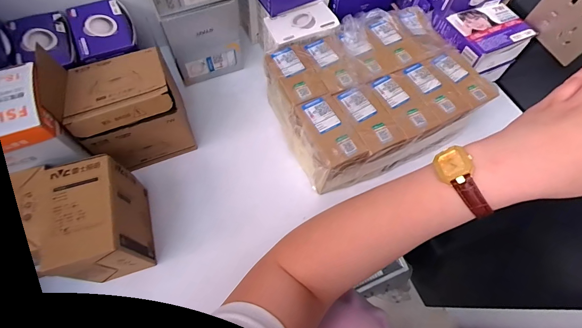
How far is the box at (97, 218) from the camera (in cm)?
31.5
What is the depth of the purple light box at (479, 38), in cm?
43.4
